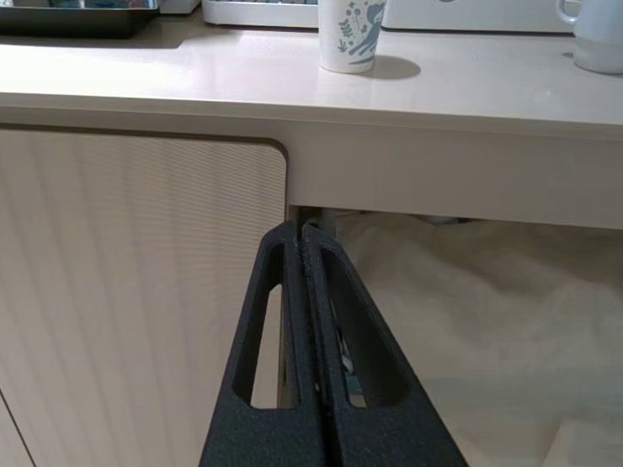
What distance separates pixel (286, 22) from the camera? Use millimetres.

675 millimetres from the camera.

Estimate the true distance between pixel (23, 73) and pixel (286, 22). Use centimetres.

About 30.6 centimetres apart.

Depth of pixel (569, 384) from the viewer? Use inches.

It's about 31.3 inches away.

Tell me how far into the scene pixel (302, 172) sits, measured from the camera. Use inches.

I'd estimate 21.2 inches.

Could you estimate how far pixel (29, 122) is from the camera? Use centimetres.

Somewhere near 51.6 centimetres.

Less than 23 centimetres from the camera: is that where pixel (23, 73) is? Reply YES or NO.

NO

